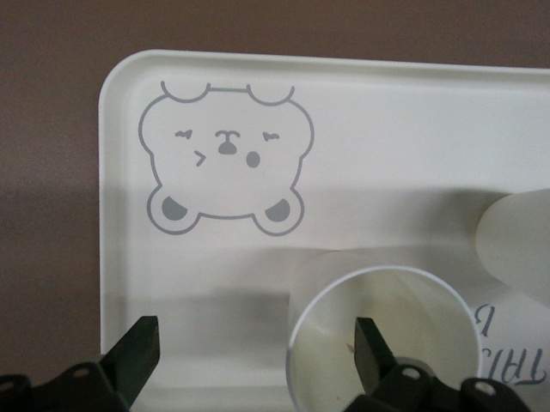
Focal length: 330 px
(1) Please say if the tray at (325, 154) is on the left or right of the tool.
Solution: right
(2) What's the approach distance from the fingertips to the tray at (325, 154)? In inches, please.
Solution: 1.8 in
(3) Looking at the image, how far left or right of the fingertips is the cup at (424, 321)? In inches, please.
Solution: right: 3.5 in
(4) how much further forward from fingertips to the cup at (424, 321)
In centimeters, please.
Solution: 1.5 cm
